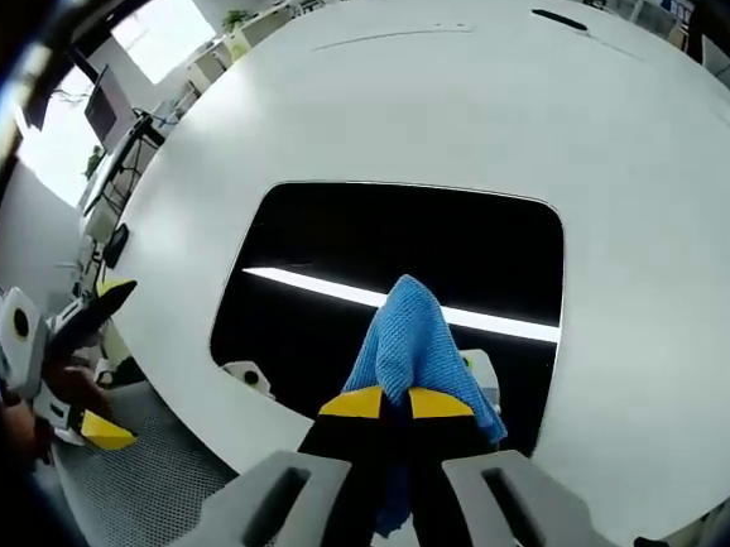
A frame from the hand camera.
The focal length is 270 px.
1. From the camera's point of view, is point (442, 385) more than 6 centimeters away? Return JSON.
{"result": true}
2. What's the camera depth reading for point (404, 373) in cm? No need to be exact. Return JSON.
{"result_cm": 10}
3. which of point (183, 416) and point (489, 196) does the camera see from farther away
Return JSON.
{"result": "point (183, 416)"}
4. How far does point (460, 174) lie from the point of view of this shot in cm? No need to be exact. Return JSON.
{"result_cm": 16}
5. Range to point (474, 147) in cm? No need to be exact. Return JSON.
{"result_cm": 17}
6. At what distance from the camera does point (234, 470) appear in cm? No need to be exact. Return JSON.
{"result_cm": 14}
